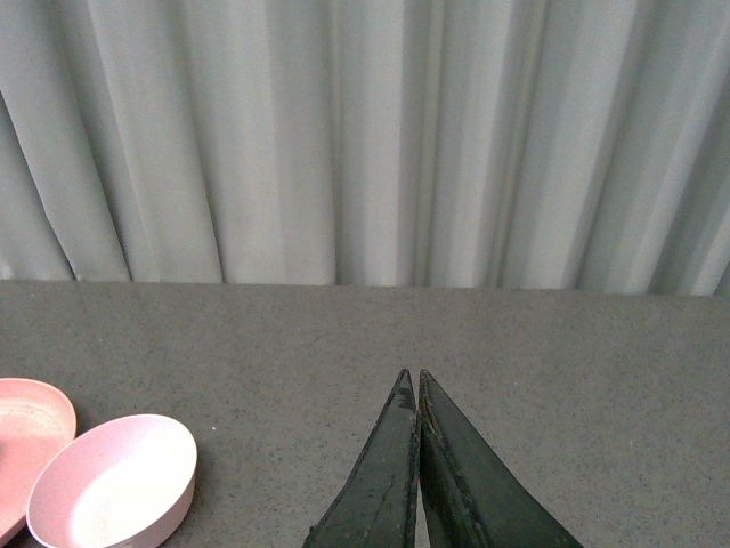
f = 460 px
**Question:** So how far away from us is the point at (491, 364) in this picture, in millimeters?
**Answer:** Approx. 547 millimeters.

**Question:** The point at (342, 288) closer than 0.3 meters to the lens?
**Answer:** Nope.

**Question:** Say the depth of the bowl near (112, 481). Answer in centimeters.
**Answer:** Approx. 39.6 centimeters.

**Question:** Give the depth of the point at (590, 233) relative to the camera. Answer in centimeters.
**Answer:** Approx. 70.4 centimeters.

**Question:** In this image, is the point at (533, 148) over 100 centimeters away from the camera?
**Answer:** Nope.

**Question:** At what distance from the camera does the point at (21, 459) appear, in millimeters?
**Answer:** Approx. 429 millimeters.

